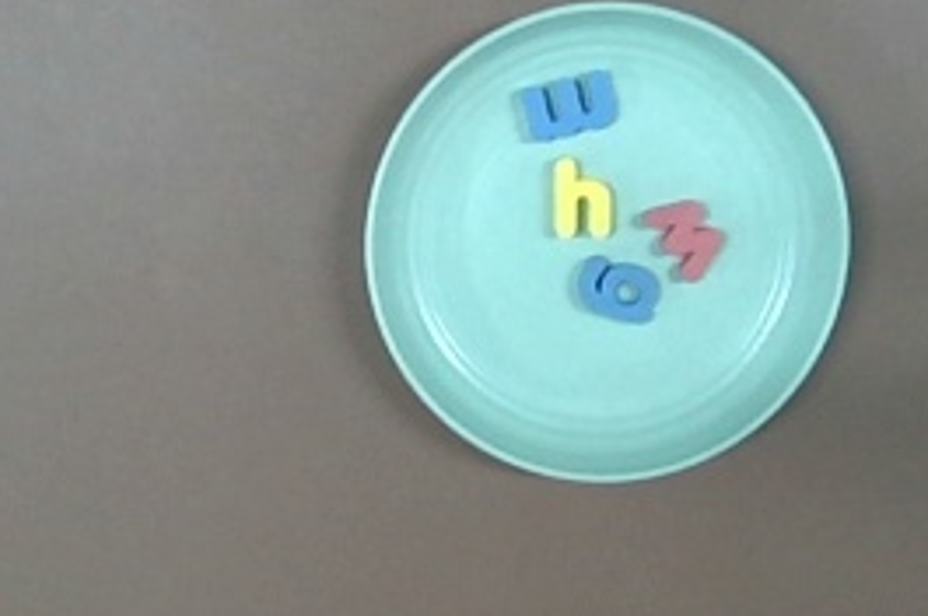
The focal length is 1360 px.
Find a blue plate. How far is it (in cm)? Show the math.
Location: (593, 337)
Opposite edges: (437, 412), (779, 71)
Span in the image = sqrt((779 - 437)^2 + (412 - 71)^2) = 483 px
Physical span: about 20.0 cm
Distance from the camera = focal length * physical span / span in the image = 1360 * 20.0 / 483 = 56.3 cm
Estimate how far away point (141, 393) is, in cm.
60.6
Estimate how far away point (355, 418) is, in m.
0.603
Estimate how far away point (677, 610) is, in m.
0.609
